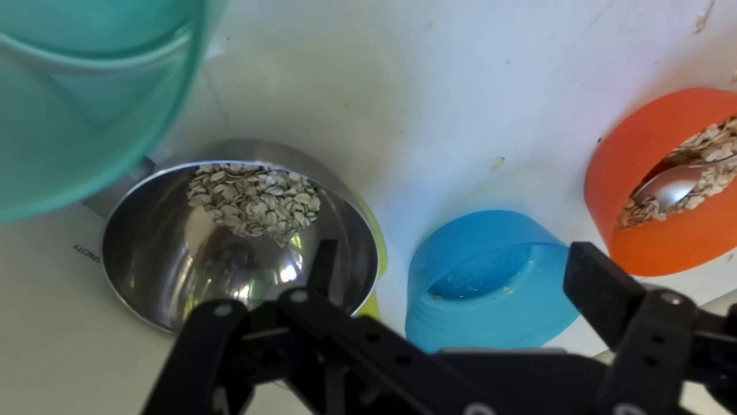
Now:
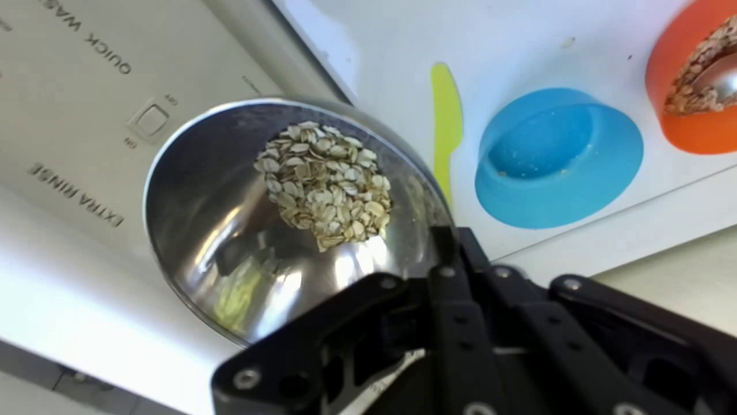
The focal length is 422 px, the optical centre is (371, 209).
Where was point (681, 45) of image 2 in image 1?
[624, 172]
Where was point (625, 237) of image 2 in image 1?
[576, 339]
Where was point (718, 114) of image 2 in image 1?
[662, 223]
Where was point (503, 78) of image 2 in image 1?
[427, 203]
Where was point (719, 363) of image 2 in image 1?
on the gripper
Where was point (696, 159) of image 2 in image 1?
hidden
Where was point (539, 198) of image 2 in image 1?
[483, 324]
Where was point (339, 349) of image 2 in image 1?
on the gripper
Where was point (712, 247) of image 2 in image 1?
hidden
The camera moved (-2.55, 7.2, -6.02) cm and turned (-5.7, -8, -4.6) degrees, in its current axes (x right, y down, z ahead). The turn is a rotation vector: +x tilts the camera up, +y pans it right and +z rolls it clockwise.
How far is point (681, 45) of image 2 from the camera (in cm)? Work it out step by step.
Match in image 1: (624, 172)
Lens distortion: small
Without the rotation = (624, 172) rotated by (5.7, 8, 4.6) degrees = (720, 149)
Disparity in y = 149 - 45 = 104 px
Pixels from centre = 149 - 209 = -60 px
Depth = (focal length · move down - pixels from centre · move ahead) / disparity = (422 · 7.2 - (-60) · (-6.02)) / 104 = (3038.4 - 361.2) / 104 = 2677.2 / 104 = 25.7 cm
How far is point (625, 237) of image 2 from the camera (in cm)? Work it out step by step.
Match in image 1: (576, 339)
Lens distortion: small
Without the rotation = (576, 339) rotated by (5.7, 8, 4.6) degrees = (637, 322)
Disparity in y = 322 - 237 = 85 px
Pixels from centre = 322 - 209 = 113 px
Depth = (focal length · move down - pixels from centre · move ahead) / disparity = (422 · 7.2 - 113 · (-6.02)) / 85 = (3038.4 - (-680.26)) / 85 = 3718.66 / 85 = 43.7 cm
